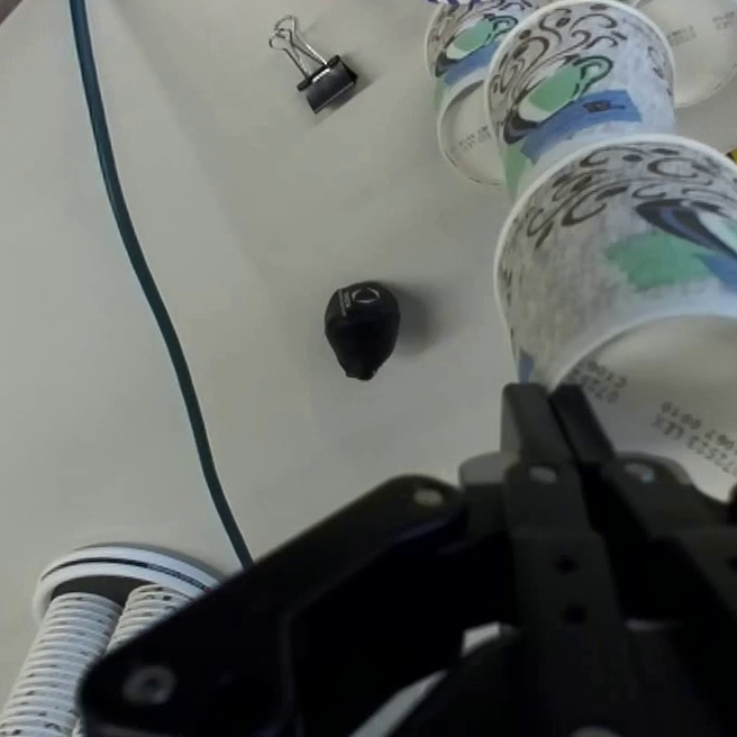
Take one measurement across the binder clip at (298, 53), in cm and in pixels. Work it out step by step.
Real span: about 5.8 cm
Opposite edges: (274, 28), (341, 99)
Span in the image = sqrt((341 - 274)^2 + (99 - 28)^2) = 98 px
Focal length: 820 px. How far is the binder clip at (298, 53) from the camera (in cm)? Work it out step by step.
Depth = focal length * real span / span in the image = 820 * 5.8 / 98 = 48.5 cm
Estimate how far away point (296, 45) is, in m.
0.501
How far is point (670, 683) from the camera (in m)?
0.088
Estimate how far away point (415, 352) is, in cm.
65.4
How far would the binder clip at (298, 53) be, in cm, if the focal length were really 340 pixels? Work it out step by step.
Depth = focal length * real span / span in the image = 340 * 5.8 / 98 = 20.1 cm
